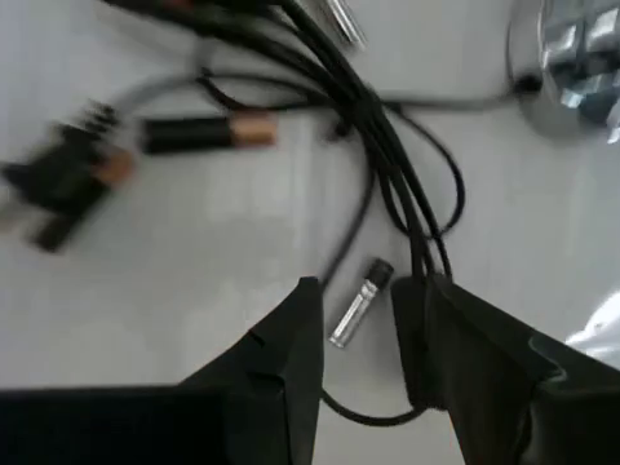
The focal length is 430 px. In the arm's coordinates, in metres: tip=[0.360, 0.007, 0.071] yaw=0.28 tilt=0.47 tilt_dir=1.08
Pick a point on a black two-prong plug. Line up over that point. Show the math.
Black two-prong plug: at (63, 180)
Spot straight below the gripper: (299, 268)
Gap right in the image: about -0.085 m
Gap up in the image: about 0.034 m
Image right, in the arm's axes = (cos(yaw), sin(yaw)) = (cos(0.28), sin(0.28)) = (0.961, 0.276)
Image up, in the arm's axes = (-sin(yaw), cos(yaw)) = (-0.276, 0.961)
Move = gap right * image right + gap up * image up = -0.085 * (0.961, 0.276) + 0.034 * (-0.276, 0.961) = (-0.091, 0.009) m
Target = tip + move = (0.360, 0.007) + (-0.091, 0.009) = (0.269, 0.016) m
Distance to move = sqrt((-0.091)^2 + 0.009^2) = 0.091 m
Lined up before the move (within 0.02 m)? 0.091 >= 0.02, so no
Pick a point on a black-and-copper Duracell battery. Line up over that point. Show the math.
Black-and-copper Duracell battery: at (173, 136)
Spot straight below the gripper: (299, 268)
Gap right in the image: about -0.051 m
Gap up in the image: about 0.052 m
Image right, in the arm's axes = (cos(yaw), sin(yaw)) = (cos(0.28), sin(0.28)) = (0.961, 0.276)
Image up, in the arm's axes = (-sin(yaw), cos(yaw)) = (-0.276, 0.961)
Move = gap right * image right + gap up * image up = -0.051 * (0.961, 0.276) + 0.052 * (-0.276, 0.961) = (-0.063, 0.036) m
Target = tip + move = (0.360, 0.007) + (-0.063, 0.036) = (0.297, 0.043) m
Distance to move = sqrt((-0.063)^2 + 0.036^2) = 0.073 m
Lined up before the move (within 0.02 m)? 0.073 >= 0.02, so no
